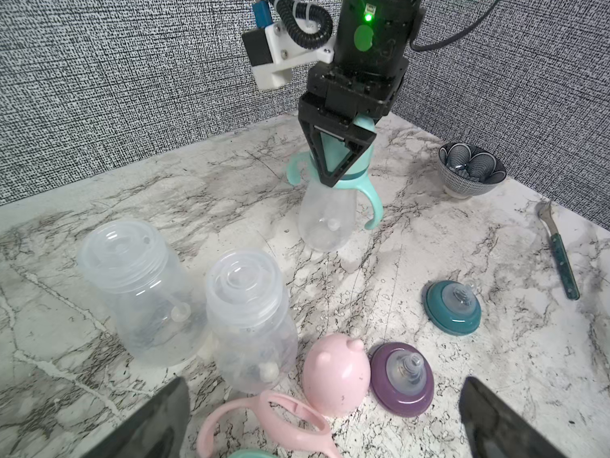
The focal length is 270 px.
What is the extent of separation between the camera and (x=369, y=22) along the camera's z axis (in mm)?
193

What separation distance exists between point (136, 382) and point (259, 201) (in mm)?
255

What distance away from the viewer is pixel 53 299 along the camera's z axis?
30.2 centimetres

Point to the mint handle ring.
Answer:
(373, 203)

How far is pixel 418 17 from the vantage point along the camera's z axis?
193 mm

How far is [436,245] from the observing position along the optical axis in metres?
0.390

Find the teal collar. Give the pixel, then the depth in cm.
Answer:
(452,302), 30.3 cm

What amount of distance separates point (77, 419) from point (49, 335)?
0.089m

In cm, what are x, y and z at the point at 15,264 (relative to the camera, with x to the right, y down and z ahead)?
(-32.7, 3.9, 32.4)

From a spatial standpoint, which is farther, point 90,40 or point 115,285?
point 90,40

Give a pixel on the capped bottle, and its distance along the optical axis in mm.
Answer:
(327,218), 332 mm

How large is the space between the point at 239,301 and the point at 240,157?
0.367 meters

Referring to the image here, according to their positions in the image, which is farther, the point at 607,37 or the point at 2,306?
the point at 607,37

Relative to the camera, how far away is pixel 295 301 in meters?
0.319

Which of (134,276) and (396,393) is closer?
(134,276)

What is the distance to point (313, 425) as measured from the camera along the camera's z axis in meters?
0.240

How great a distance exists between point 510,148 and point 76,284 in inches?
30.43

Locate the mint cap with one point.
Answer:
(361, 164)

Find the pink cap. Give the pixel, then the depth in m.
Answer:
(336, 373), 0.228 m

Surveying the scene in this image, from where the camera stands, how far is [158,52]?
1.483 feet

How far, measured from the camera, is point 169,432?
0.082 m

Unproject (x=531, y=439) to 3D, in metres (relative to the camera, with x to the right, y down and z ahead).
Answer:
(0.054, 0.047, 0.060)
